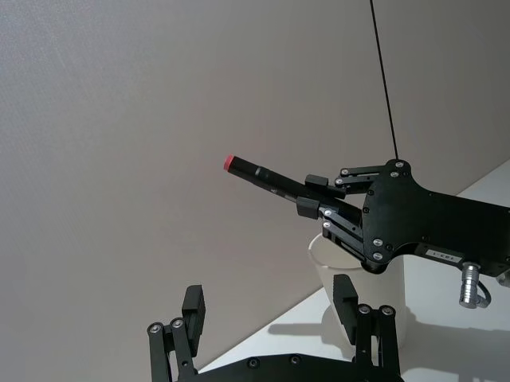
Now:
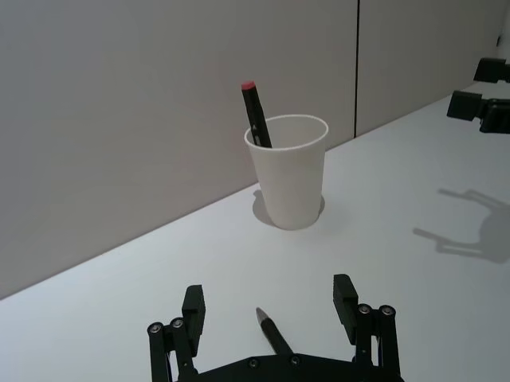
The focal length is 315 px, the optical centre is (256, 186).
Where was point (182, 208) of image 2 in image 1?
[238, 335]
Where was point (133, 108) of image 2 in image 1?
[183, 238]
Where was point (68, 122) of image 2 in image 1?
[120, 263]
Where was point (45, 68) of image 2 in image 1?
[101, 214]
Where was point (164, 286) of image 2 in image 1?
out of view
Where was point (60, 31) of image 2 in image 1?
[116, 178]
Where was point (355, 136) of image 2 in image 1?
hidden
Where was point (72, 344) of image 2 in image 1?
out of view
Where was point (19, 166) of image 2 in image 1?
[71, 316]
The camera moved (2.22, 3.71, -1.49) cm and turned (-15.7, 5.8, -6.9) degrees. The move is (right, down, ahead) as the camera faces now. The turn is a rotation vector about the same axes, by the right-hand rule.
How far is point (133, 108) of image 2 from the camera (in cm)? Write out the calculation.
Match in image 1: (183, 238)
Lens distortion: small
Corrected for the turn = (183, 238) rotated by (15.7, -5.8, 6.9) degrees = (148, 140)
Disparity in y = 140 - 108 = 32 px
Pixels from centre = 140 - 186 = -46 px
Depth = (focal length * move down - pixels from centre * move ahead) / disparity = (315 * 3.71 - (-46) * (-1.49)) / 32 = (1168.65 - 68.54) / 32 = 1100.11 / 32 = 34.4 cm
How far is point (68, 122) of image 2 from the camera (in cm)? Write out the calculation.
Match in image 1: (120, 263)
Lens distortion: small
Corrected for the turn = (120, 263) rotated by (15.7, -5.8, 6.9) degrees = (80, 158)
Disparity in y = 158 - 122 = 36 px
Pixels from centre = 158 - 186 = -28 px
Depth = (focal length * move down - pixels from centre * move ahead) / disparity = (315 * 3.71 - (-28) * (-1.49)) / 36 = (1168.65 - 41.72) / 36 = 1126.93 / 36 = 31.3 cm
